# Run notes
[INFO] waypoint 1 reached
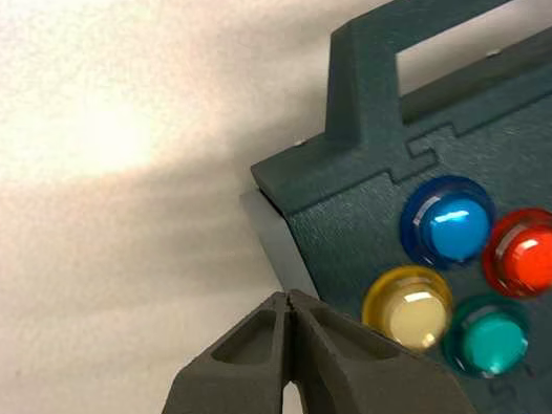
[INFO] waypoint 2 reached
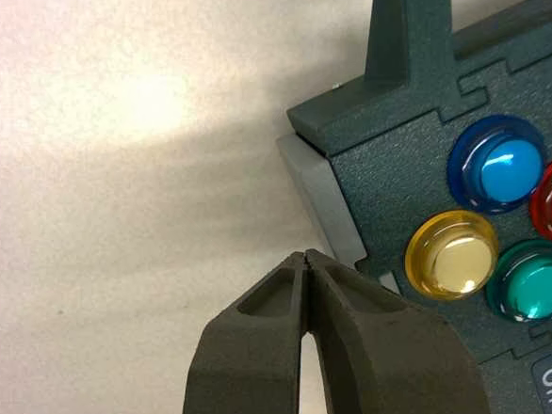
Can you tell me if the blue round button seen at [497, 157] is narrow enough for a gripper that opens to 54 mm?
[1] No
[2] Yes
[2]
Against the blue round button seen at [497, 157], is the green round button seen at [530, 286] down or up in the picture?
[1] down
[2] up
[1]
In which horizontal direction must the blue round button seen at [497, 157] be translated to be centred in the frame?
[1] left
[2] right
[1]
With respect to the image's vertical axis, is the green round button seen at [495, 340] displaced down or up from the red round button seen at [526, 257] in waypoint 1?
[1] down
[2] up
[1]
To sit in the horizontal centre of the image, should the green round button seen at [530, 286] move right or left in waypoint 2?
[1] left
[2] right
[1]
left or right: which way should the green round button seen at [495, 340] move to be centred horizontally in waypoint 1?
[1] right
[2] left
[2]
